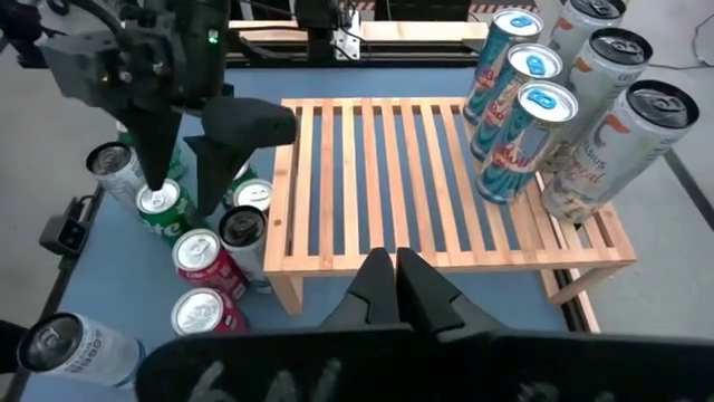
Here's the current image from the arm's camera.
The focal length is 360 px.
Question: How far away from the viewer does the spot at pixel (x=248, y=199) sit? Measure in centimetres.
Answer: That's 46.3 centimetres.

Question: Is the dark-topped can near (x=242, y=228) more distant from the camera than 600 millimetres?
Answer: Nope

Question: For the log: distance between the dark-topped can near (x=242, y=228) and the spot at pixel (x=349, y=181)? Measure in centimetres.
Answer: My estimate is 13.4 centimetres.

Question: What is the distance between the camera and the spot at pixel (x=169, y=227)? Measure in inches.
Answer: Looks like 18.5 inches.

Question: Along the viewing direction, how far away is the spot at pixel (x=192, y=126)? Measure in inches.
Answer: Estimated at 26.7 inches.

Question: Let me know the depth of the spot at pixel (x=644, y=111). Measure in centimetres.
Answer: 28.3 centimetres from the camera.

